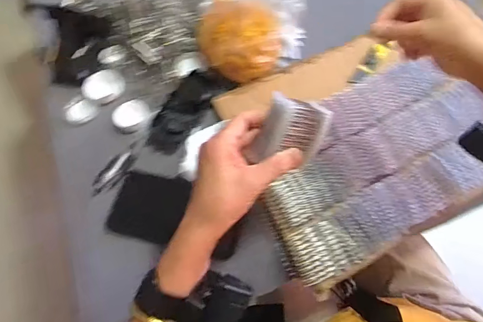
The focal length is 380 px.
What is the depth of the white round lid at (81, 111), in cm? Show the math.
Endpoints: (63, 110), (99, 110)
Physical size ~ 5.0 cm
Apparent size = 99 - 63 = 36 px
Depth = focal length * physical size / apparent size = 380 * 5.0 / 36 = 52.8 cm
